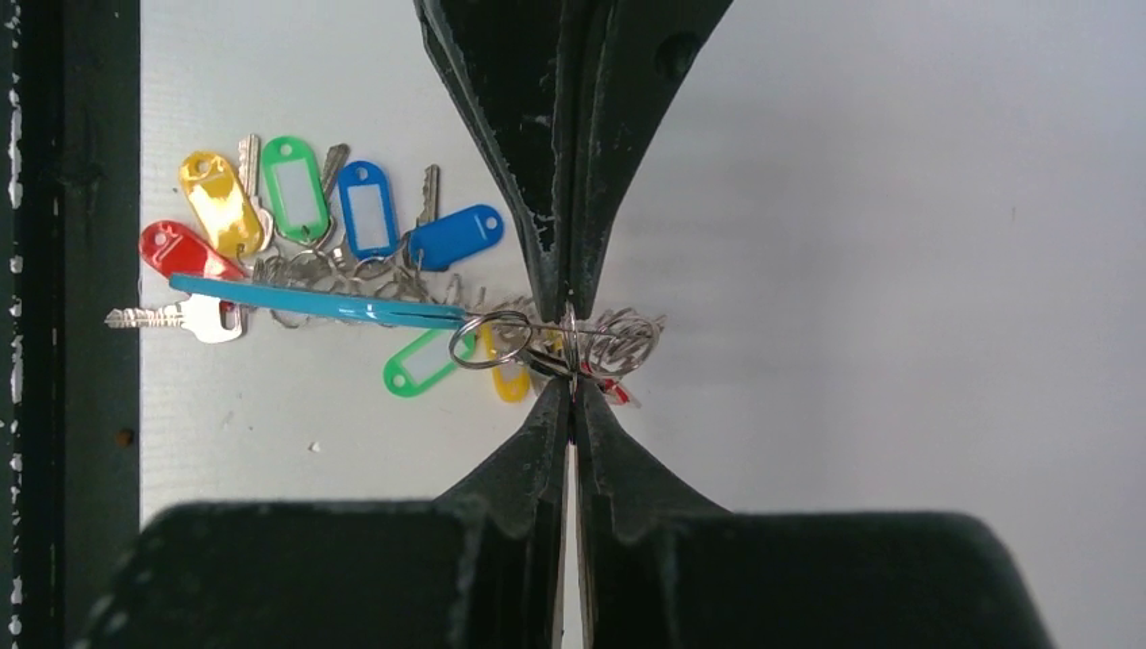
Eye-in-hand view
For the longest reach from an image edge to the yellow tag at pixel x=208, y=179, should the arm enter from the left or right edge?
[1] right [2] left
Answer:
1
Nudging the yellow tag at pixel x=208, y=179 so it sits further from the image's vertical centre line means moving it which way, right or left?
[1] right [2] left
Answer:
2
